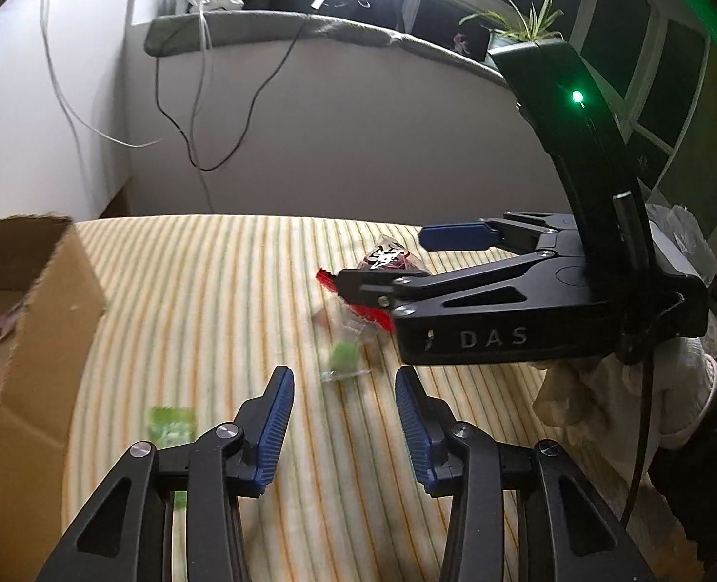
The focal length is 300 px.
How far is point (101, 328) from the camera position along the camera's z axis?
0.130 meters

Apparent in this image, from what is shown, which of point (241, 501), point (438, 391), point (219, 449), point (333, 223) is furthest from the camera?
point (333, 223)

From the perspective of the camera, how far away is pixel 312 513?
0.105m

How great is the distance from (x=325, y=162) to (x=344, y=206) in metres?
0.111

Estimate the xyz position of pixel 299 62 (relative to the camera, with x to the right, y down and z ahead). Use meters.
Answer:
(-0.091, -0.375, 0.380)

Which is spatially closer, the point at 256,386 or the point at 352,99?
the point at 256,386

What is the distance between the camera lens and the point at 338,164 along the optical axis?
0.541 metres

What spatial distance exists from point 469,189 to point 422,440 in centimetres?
66.0

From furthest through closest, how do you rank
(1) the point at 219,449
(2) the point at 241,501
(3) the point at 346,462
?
1. (3) the point at 346,462
2. (2) the point at 241,501
3. (1) the point at 219,449

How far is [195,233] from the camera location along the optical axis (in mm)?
200

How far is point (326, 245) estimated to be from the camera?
0.736 feet

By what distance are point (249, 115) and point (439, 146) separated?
0.366 metres

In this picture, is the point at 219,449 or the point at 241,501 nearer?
the point at 219,449

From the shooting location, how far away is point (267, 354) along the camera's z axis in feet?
0.504

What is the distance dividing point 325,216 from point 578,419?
58.7cm

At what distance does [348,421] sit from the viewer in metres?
0.141

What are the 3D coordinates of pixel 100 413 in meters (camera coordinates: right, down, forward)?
(-0.130, 0.062, 0.100)

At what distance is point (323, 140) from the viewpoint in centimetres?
49.8

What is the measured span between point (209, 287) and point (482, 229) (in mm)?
175

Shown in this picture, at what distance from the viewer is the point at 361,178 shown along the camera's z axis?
1.876 ft

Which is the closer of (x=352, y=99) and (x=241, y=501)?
(x=241, y=501)

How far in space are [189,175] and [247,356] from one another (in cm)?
49.5

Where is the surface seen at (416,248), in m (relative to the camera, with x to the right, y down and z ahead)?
(0.049, -0.036, 0.250)
